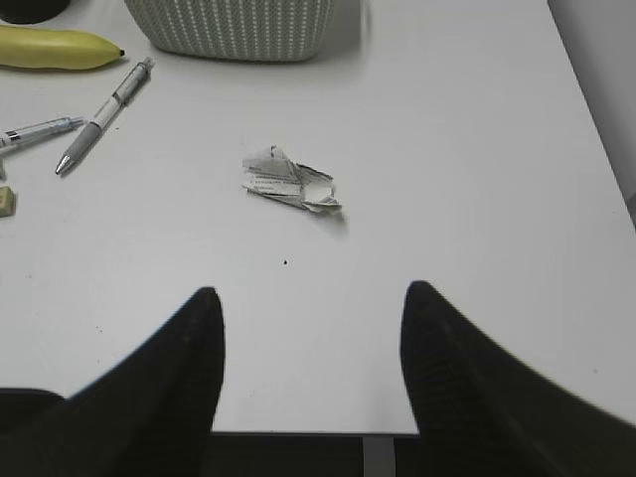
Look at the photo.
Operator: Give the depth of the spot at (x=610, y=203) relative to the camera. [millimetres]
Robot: Approximately 401 millimetres
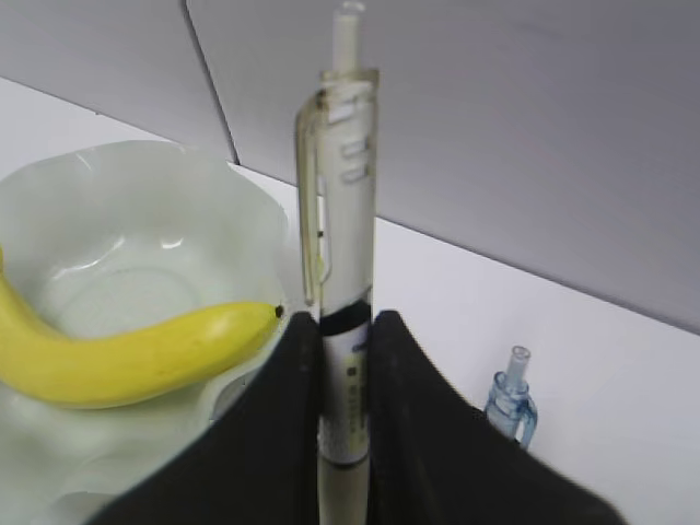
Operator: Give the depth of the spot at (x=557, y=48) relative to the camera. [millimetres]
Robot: Approximately 212 millimetres
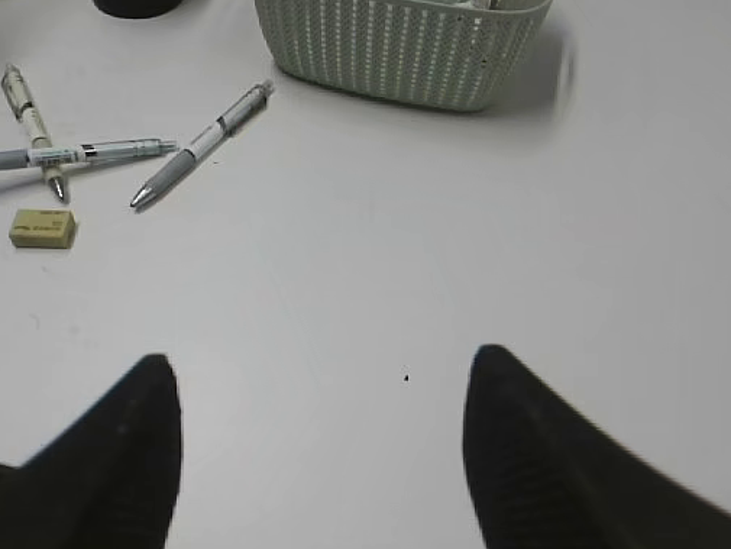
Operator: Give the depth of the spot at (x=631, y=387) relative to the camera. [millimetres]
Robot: Approximately 382 millimetres
